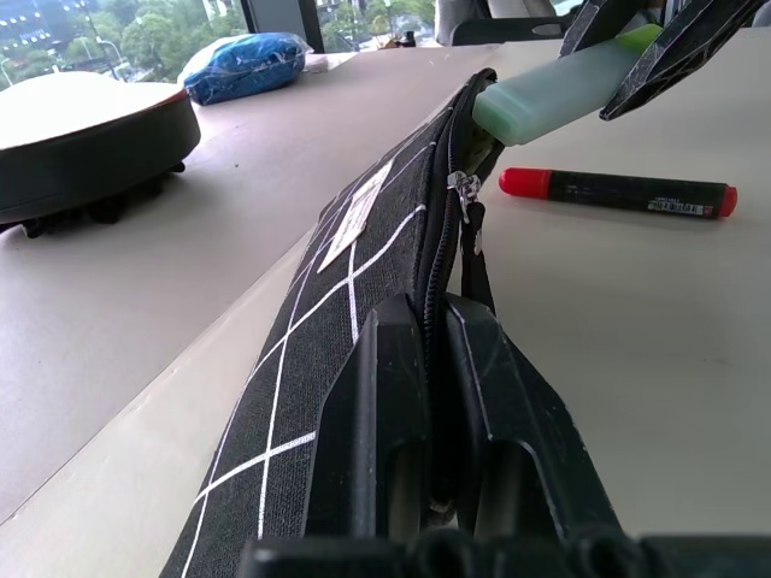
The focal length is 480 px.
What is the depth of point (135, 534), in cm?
15.8
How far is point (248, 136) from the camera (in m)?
0.474
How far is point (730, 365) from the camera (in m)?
0.173
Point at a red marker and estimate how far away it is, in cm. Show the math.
Position in the image: (617, 193)
Opposite edges: (616, 209), (619, 176)
Span in the image = √((619 − 616)² + (209 − 176)²) = 33 px
Actual span ≈ 1.8 cm
Depth = focal length × actual span ÷ span in the image = 480 × 1.8 ÷ 33 = 26.2 cm
